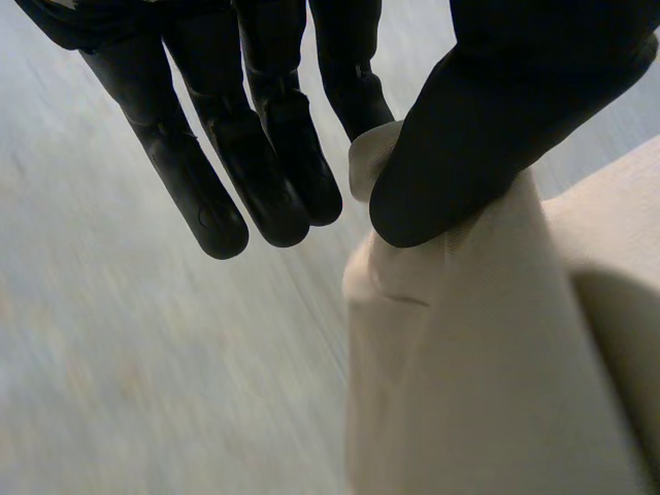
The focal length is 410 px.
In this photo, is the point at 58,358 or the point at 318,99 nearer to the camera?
the point at 58,358

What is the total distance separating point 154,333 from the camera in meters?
0.52

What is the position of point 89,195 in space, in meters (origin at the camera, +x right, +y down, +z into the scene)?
(-0.335, -0.077, 0.556)

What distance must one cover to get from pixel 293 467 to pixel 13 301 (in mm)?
406

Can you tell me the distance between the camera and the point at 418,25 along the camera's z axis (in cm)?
78.4

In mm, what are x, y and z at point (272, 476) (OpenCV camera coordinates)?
(-73, 282, 501)

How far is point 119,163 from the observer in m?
0.58

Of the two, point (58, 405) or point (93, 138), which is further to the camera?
point (93, 138)

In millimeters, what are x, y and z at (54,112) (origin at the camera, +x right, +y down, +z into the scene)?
(-401, -200, 580)

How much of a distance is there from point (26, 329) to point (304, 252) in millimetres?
365

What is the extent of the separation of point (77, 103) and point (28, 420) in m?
0.43

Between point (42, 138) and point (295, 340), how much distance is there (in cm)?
45.6

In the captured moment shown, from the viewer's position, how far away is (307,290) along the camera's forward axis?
1.911ft

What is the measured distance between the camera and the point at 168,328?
1.731 feet

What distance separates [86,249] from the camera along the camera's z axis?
53.5cm

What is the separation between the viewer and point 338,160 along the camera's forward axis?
659mm

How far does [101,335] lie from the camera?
50.8cm

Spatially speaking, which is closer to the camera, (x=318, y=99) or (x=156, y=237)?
(x=156, y=237)

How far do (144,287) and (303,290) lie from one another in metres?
0.21

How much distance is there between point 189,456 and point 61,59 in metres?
0.60

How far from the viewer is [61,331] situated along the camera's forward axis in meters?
0.50
